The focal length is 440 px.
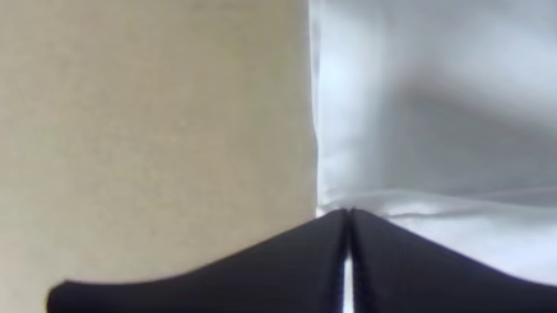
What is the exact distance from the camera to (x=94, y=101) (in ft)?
0.53

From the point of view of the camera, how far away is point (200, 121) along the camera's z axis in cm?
16.7

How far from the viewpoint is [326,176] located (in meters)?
0.17

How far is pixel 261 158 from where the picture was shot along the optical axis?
17.0 centimetres

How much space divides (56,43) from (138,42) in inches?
1.40

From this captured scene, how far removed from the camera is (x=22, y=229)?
15.0cm

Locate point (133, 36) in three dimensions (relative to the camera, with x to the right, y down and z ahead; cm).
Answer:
(-5.9, -4.6, 16.5)

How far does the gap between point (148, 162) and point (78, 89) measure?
0.04 m

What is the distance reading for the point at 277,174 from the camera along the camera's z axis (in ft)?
0.56

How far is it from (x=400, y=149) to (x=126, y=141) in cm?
10.6

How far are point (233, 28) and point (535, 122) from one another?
5.78 inches

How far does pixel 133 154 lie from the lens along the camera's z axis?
0.16 m

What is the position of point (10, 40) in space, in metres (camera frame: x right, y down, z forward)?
(-0.114, -0.044, 0.155)

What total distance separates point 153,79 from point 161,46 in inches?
0.55

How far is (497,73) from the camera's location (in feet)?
0.58

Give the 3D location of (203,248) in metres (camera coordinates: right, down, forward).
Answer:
(-0.029, 0.035, 0.163)

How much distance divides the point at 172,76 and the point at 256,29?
40 millimetres

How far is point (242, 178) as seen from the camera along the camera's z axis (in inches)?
6.62
